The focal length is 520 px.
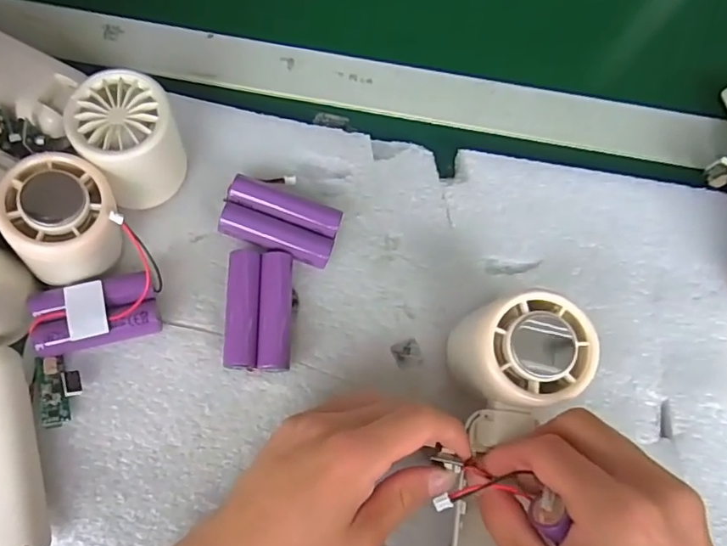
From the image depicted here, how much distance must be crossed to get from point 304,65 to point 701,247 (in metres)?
0.27

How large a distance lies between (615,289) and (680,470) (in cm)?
10.4

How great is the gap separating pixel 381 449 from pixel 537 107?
0.26 meters

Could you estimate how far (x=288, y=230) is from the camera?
0.981 feet

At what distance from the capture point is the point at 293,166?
13.02 inches

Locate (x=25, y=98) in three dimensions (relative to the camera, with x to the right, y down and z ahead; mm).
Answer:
(-185, -96, 269)

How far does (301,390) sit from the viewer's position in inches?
11.25

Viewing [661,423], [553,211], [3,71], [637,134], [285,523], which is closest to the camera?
[285,523]

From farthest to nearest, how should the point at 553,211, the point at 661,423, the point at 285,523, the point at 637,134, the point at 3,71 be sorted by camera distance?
the point at 637,134, the point at 553,211, the point at 661,423, the point at 3,71, the point at 285,523

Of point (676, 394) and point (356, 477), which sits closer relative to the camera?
point (356, 477)

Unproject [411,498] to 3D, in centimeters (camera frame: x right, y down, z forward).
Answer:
(2.0, 10.5, 24.0)

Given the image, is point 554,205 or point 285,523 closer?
point 285,523

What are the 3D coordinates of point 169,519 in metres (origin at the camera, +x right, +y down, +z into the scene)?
(-0.102, 0.128, 0.249)

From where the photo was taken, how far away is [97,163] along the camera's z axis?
0.829 feet

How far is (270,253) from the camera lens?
293mm

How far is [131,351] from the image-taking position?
0.893ft

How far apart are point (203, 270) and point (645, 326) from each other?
0.26 metres

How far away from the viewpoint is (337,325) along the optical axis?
30.3 centimetres

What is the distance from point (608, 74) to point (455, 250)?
66.2cm

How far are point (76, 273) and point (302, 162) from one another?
0.495 feet

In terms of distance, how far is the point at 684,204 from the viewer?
14.47 inches

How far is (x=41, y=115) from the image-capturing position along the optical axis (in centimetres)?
26.8

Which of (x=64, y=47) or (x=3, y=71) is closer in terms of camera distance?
(x=3, y=71)
